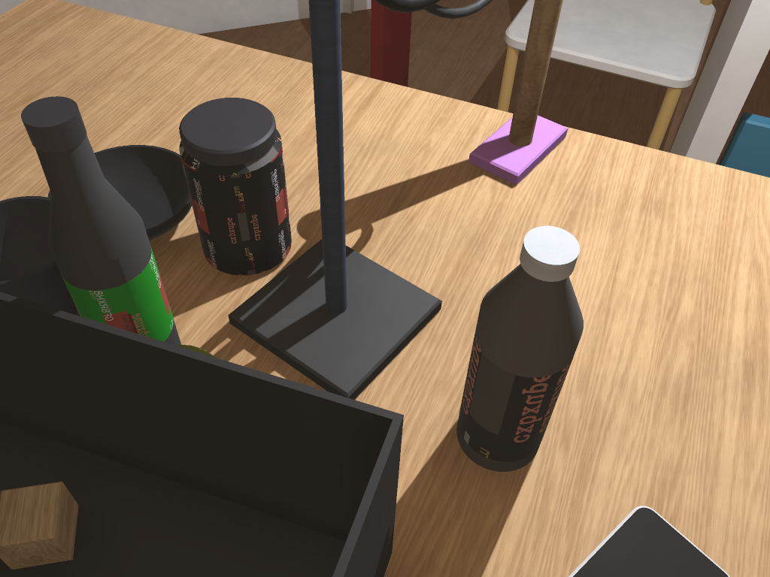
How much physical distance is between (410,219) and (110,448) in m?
0.34

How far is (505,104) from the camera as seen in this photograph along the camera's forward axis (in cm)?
176.8

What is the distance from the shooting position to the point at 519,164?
716 millimetres

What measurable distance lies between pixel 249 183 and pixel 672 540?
395mm

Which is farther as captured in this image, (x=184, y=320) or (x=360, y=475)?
(x=184, y=320)

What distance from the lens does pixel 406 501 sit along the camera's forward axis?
0.48m

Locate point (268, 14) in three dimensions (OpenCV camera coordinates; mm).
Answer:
(-426, -998, 2549)

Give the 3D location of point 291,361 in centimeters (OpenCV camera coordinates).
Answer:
(-7.4, 5.7, 55.1)

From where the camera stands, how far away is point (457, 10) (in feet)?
1.66

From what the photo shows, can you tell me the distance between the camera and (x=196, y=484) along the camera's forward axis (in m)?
0.48

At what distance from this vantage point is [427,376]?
0.56 meters

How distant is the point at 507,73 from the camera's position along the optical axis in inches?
67.07

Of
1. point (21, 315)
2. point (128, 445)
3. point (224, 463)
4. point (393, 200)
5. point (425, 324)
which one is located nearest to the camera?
point (21, 315)

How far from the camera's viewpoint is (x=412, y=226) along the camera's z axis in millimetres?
672

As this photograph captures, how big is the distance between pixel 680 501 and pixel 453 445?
16.3 cm

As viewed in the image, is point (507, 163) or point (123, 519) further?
point (507, 163)

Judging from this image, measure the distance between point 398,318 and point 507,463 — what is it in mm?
148
